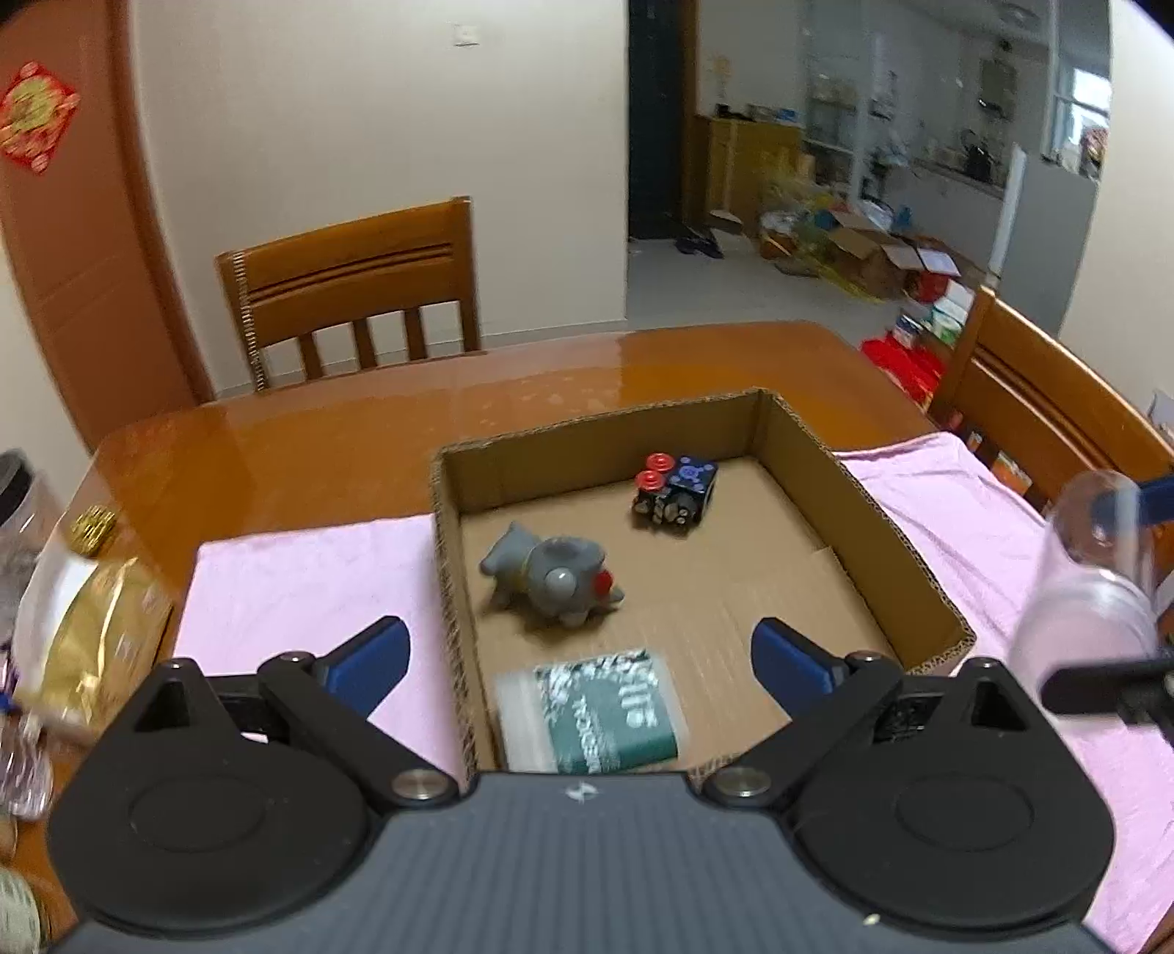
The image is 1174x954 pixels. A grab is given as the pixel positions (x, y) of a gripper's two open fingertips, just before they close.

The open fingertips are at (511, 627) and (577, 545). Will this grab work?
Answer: Yes

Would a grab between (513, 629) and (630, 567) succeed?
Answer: Yes

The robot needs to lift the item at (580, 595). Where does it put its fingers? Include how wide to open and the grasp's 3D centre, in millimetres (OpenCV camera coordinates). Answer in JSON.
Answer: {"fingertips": [[544, 523], [597, 630]], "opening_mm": 85, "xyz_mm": [-7, 45, 307]}

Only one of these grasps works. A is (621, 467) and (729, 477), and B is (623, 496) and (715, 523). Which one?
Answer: B

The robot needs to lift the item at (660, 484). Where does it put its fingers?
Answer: [[627, 492], [722, 496]]

